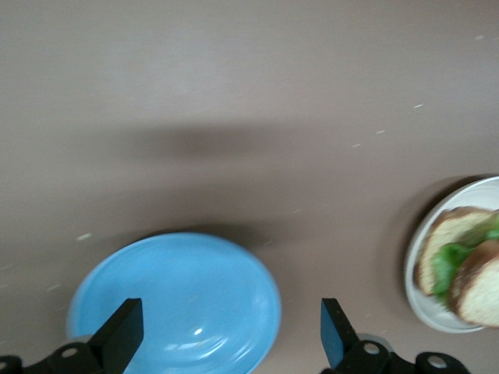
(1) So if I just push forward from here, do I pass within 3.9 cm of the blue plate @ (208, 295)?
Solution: no
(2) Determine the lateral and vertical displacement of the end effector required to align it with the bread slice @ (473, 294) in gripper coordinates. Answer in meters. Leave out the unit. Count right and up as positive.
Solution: 0.239, -0.058
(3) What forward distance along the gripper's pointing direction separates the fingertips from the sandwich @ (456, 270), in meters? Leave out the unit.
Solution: 0.155
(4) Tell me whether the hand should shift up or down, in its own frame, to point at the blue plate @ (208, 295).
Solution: down
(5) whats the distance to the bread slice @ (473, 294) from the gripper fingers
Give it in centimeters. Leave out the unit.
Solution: 28.4
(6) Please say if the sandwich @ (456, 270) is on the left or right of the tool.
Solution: right
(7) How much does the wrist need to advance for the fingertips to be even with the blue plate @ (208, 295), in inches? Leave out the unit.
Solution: 5.9
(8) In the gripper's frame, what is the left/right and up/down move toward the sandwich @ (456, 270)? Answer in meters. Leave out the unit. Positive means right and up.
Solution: 0.229, -0.038
